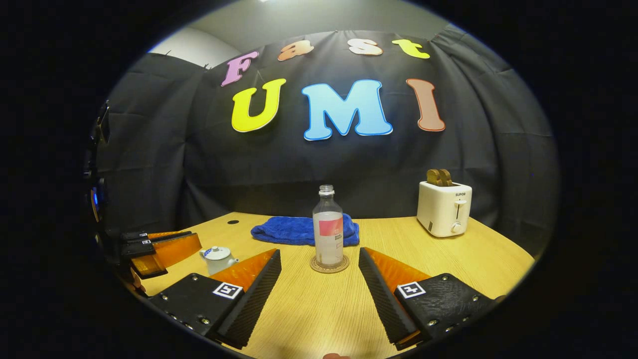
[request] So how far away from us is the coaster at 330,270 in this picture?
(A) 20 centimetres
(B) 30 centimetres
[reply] B
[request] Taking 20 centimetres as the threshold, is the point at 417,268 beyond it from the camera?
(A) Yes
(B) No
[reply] A
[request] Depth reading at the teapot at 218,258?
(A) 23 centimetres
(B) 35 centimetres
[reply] A
